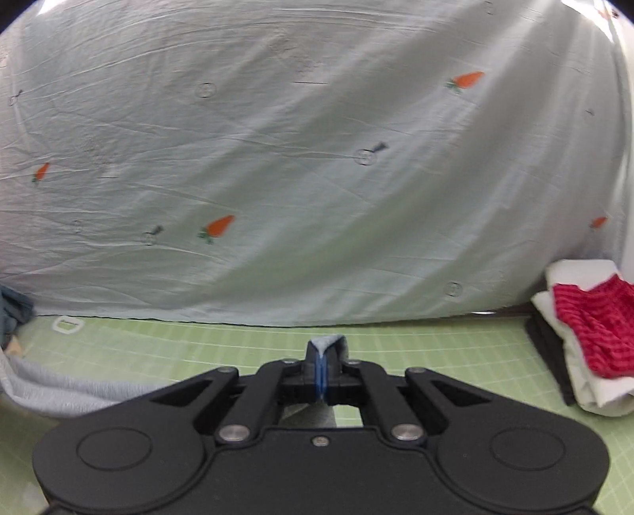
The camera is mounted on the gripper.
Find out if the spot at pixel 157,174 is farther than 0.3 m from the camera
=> yes
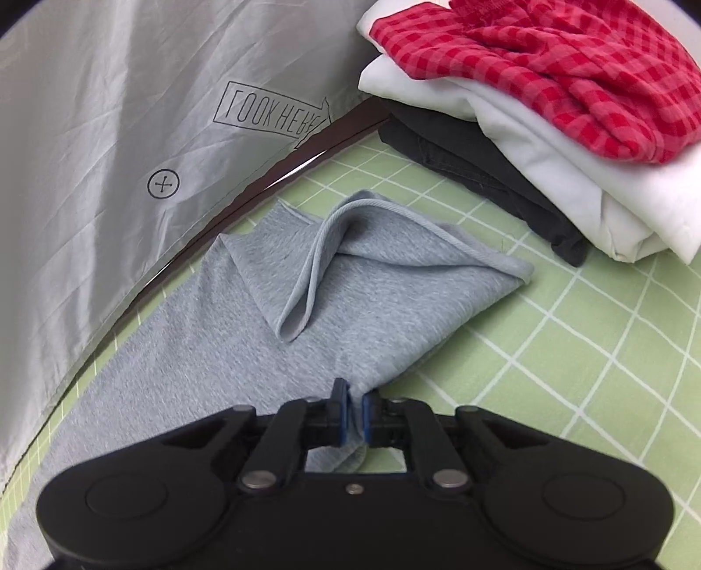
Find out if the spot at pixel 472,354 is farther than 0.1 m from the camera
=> yes
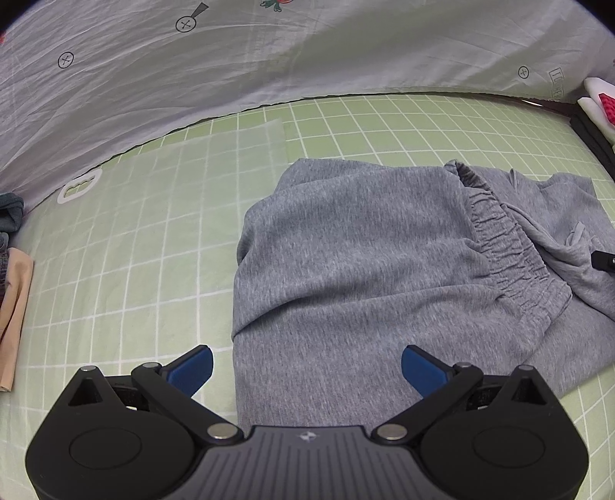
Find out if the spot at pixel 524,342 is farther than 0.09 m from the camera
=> yes
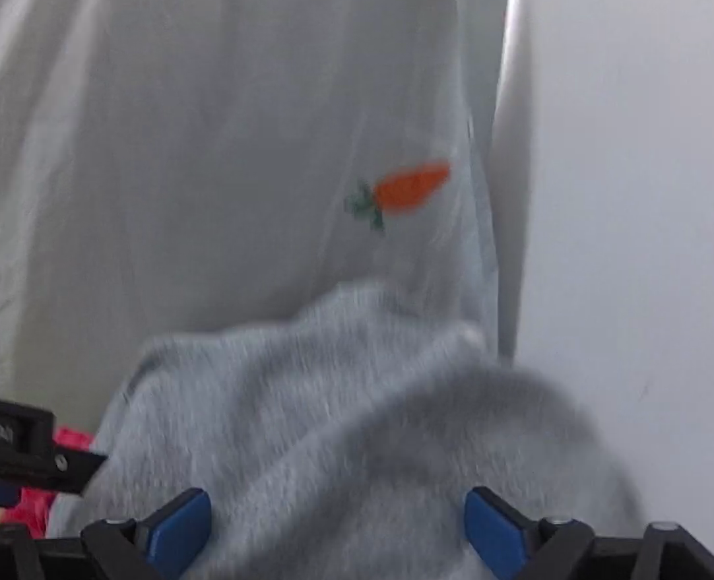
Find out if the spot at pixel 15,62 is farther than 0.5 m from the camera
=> no
